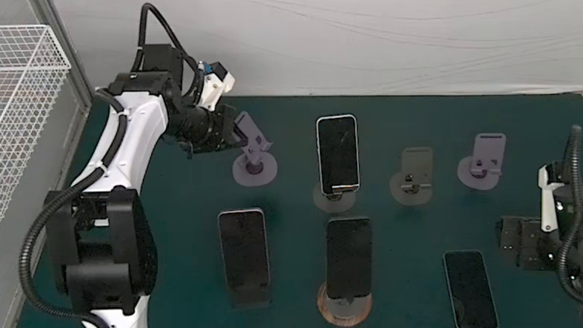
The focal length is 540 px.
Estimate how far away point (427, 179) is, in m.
1.04
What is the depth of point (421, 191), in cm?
107.9
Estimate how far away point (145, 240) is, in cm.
58.0
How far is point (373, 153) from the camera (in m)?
1.00
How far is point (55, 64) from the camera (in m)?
0.79
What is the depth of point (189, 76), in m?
0.87
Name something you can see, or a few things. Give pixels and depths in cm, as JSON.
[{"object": "pink phone on black stand", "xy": [241, 236], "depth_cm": 84.4}, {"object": "white round phone stand", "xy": [338, 200], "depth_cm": 106.5}, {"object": "wooden round phone stand", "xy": [342, 312], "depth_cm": 91.1}, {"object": "phone on wooden stand", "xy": [349, 238], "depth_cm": 82.5}, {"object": "grey round phone stand", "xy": [411, 185], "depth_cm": 104.1}, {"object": "phone on white stand", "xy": [335, 135], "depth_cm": 98.0}]
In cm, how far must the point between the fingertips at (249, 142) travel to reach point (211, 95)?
11.2
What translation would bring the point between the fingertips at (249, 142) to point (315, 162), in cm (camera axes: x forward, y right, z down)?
3.9, 11.5, 3.5
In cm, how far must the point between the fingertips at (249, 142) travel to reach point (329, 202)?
21.7
